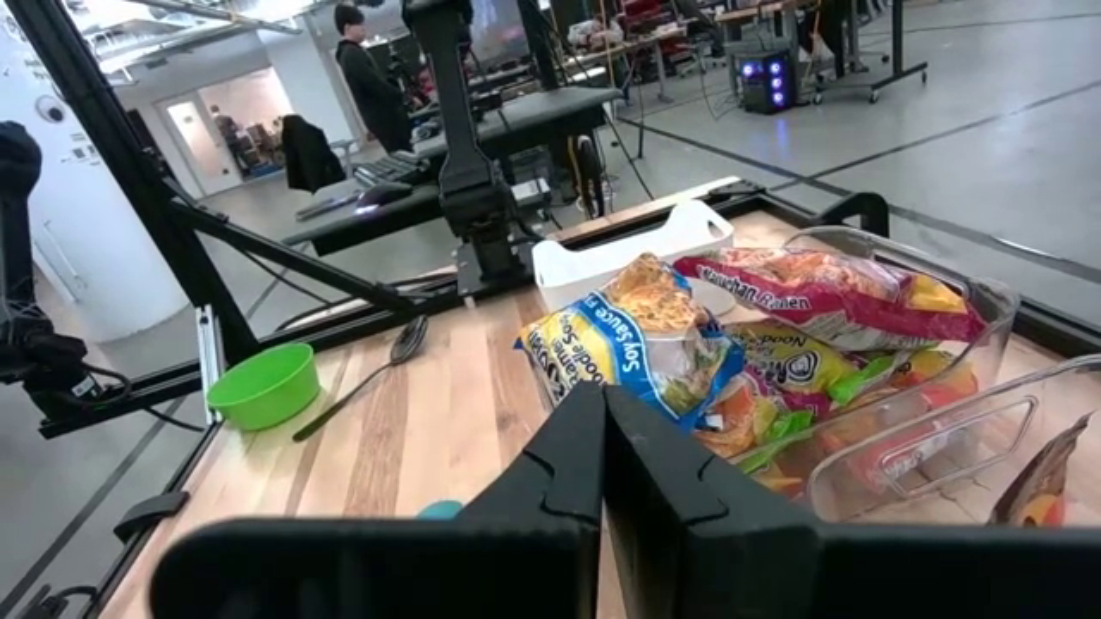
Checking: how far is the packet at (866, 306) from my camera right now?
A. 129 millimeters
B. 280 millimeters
B
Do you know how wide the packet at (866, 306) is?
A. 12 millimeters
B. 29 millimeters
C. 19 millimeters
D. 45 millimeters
D
